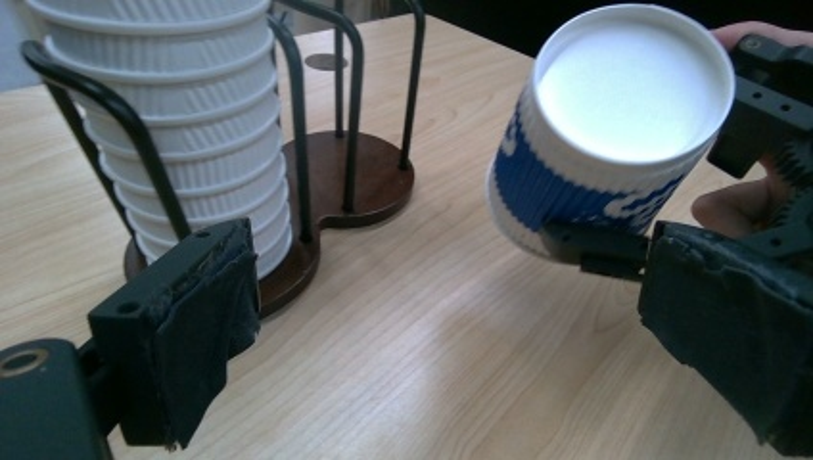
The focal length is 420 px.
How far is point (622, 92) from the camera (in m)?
0.13
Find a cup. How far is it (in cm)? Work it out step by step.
Position in the image: (626, 102)
Edges: (522, 93), (688, 172)
Size in pixels = sqrt((688 - 522)^2 + (172 - 93)^2) = 184 px
True size ≈ 5.9 cm
Distance = focal length * true size / size in pixels = 420 * 5.9 / 184 = 13.5 cm
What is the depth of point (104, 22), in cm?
12.6
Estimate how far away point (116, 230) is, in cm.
25.5
